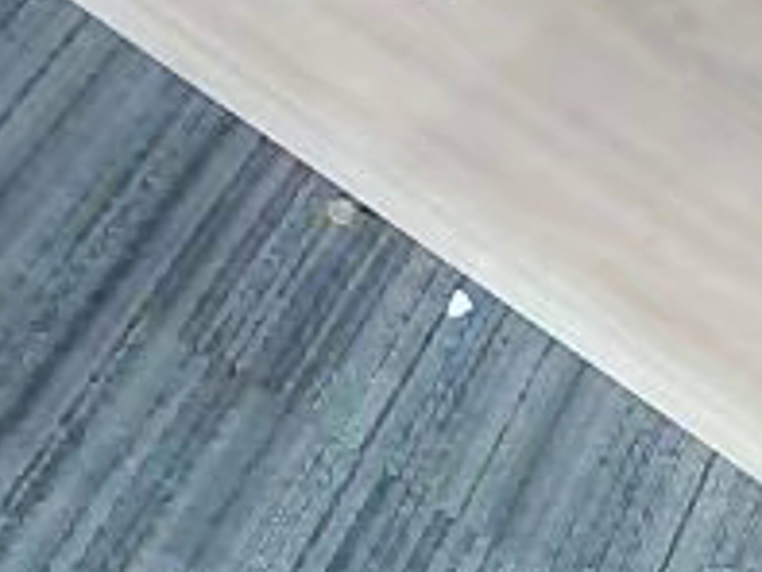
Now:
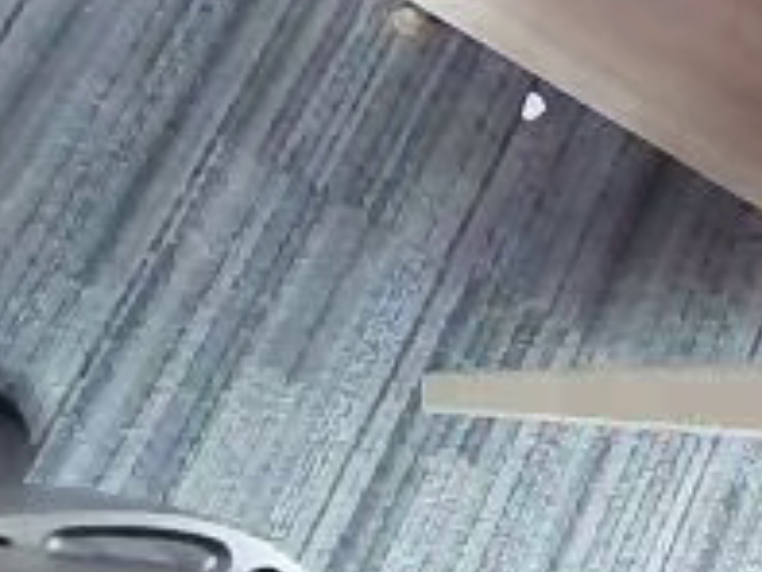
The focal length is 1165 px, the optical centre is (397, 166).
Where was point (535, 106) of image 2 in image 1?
[461, 303]
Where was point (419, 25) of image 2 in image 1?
[353, 215]
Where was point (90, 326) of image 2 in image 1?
out of view
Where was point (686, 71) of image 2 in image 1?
[608, 283]
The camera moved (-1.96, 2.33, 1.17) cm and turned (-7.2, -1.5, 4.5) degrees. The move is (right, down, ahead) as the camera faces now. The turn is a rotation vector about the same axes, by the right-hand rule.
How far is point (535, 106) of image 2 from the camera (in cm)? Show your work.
Match in image 1: (461, 303)
Lens distortion: small
Corrected for the turn = (461, 303) rotated by (7.2, 1.5, -4.5) degrees = (496, 150)
Parallax in y = 150 − 106 = 44 px
Pixels from centre = 150 − 166 = -16 px
Depth = (focal length × move down − pixels from centre × move ahead) ÷ parallax = (1165 × 2.33 − (-16) × 1.17) ÷ 44 = (2714.45 − (-18.72)) ÷ 44 = 2733.17 ÷ 44 = 62.1 cm
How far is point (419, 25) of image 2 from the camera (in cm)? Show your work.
Match in image 1: (353, 215)
Lens distortion: small
Corrected for the turn = (353, 215) rotated by (7.2, 1.5, -4.5) degrees = (382, 71)
Parallax in y = 71 − 25 = 46 px
Pixels from centre = 71 − 166 = -95 px
Depth = (focal length × move down − pixels from centre × move ahead) ÷ parallax = (1165 × 2.33 − (-95) × 1.17) ÷ 46 = (2714.45 − (-111.15)) ÷ 46 = 2825.6 ÷ 46 = 61.4 cm
